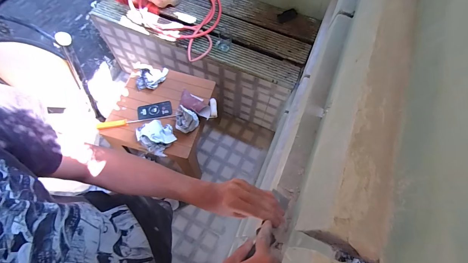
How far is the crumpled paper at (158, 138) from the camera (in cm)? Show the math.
Edges: (137, 127), (168, 146)
Physical span ≈ 16.6 cm
Span in the image = √((168 - 137)² + (146 - 127)²) = 36 px
Focal length ≈ 240 px
Distance from the camera = focal length × physical span / span in the image = 240 × 16.6 / 36 = 110.7 cm
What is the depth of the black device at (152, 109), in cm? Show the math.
Edges: (137, 114), (171, 107)
Physical span ≈ 17.4 cm
Span in the image = √((171 - 137)² + (114 - 107)²) = 35 px
Distance from the camera = focal length × physical span / span in the image = 240 × 17.4 / 35 = 119.3 cm
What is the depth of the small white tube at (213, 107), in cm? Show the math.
Edges: (212, 97), (213, 117)
Physical span ≈ 10.2 cm
Span in the image = √((213 - 212)² + (117 - 97)²) = 20 px
Distance from the camera = focal length × physical span / span in the image = 240 × 10.2 / 20 = 122.4 cm
